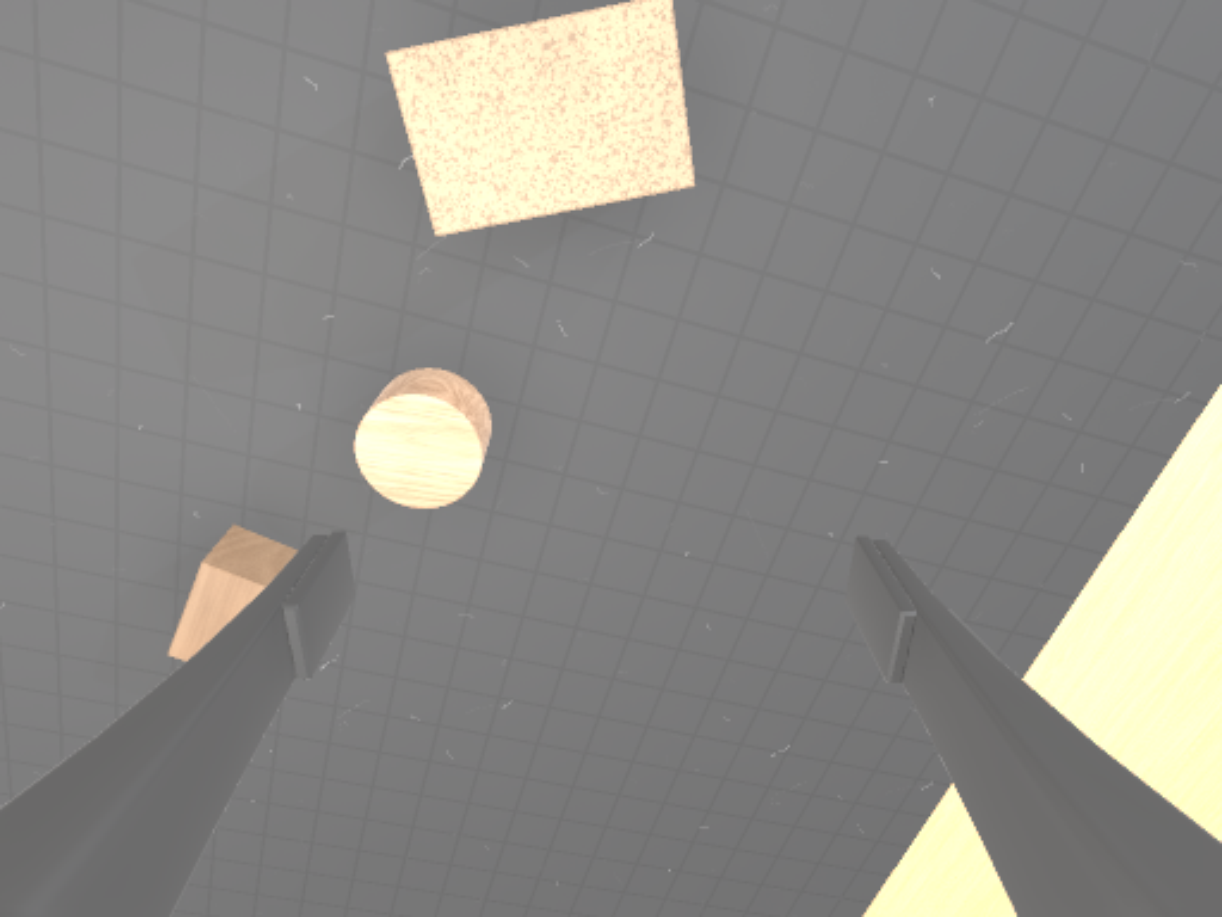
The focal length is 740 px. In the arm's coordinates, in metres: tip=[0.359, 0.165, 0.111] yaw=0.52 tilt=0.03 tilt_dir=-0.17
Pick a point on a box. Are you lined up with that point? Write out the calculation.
Box: at (547, 115)
Where the gripper would land: (593, 316)
Gap right in the picture ~ -0.013 m
Gap up in the picture ~ 0.070 m
Picture right, in the arm's axes = (cos(yaw), sin(yaw)) = (cos(0.52), sin(0.52)) = (0.868, 0.497)
Picture up, in the arm's axes = (-sin(yaw), cos(yaw)) = (-0.497, 0.868)
Move = gap right * picture right + gap up * picture up = -0.013 * (0.868, 0.497) + 0.070 * (-0.497, 0.868) = (-0.046, 0.054) m
New position = tip + move = (0.359, 0.165) + (-0.046, 0.054) = (0.313, 0.219) m
Distance to move = sqrt((-0.046)**2 + 0.054**2) = 0.071 m
Lined up (within 0.02 m)? 0.071 >= 0.02, so no
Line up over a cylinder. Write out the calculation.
Cylinder: at (423, 438)
Where the gripper would land: (593, 316)
Gap right in the picture ~ -0.062 m
Gap up in the picture ~ -0.037 m
Picture right, in the arm's axes = (cos(yaw), sin(yaw)) = (cos(0.52), sin(0.52)) = (0.868, 0.497)
Picture up, in the arm's axes = (-sin(yaw), cos(yaw)) = (-0.497, 0.868)
Move = gap right * picture right + gap up * picture up = -0.062 * (0.868, 0.497) + (-0.037) * (-0.497, 0.868) = (-0.035, -0.063) m
New position = tip + move = (0.359, 0.165) + (-0.035, -0.063) = (0.324, 0.102) m
Distance to move = sqrt((-0.035)**2 + (-0.063)**2) = 0.072 m
Already lined up (within 0.02 m)? 0.072 >= 0.02, so no
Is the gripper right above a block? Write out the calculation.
Block: at (227, 586)
Where the gripper would land: (593, 316)
Gap right in the picture ~ -0.145 m
Gap up in the picture ~ -0.102 m
Picture right, in the arm's axes = (cos(yaw), sin(yaw)) = (cos(0.52), sin(0.52)) = (0.868, 0.497)
Picture up, in the arm's axes = (-sin(yaw), cos(yaw)) = (-0.497, 0.868)
Move = gap right * picture right + gap up * picture up = -0.145 * (0.868, 0.497) + (-0.102) * (-0.497, 0.868) = (-0.075, -0.161) m
New position = tip + move = (0.359, 0.165) + (-0.075, -0.161) = (0.284, 0.004) m
Distance to move = sqrt((-0.075)**2 + (-0.161)**2) = 0.178 m
Lined up (within 0.02 m)? 0.178 >= 0.02, so no
